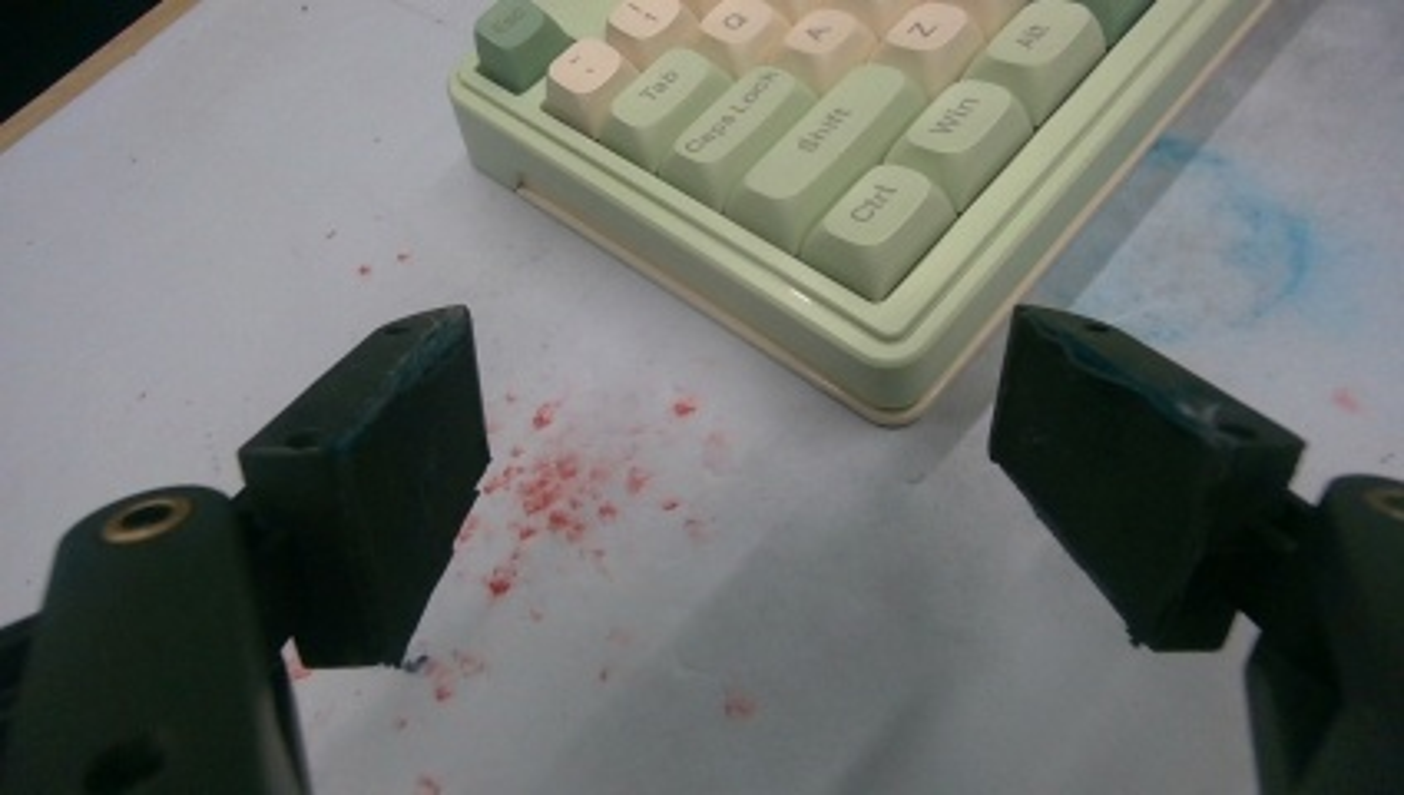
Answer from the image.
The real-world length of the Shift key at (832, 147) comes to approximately 0.040 m.
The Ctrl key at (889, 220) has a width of 0.023 m.
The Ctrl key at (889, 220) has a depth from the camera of 0.120 m.
